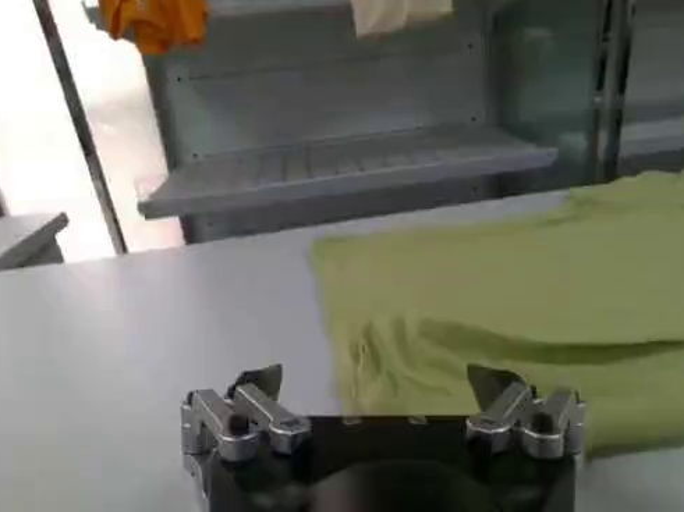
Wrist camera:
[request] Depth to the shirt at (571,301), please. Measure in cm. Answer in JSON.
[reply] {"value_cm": 32}
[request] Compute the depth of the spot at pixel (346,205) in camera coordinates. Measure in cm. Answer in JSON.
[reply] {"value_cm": 134}
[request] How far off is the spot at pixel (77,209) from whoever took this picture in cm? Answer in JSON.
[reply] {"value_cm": 156}
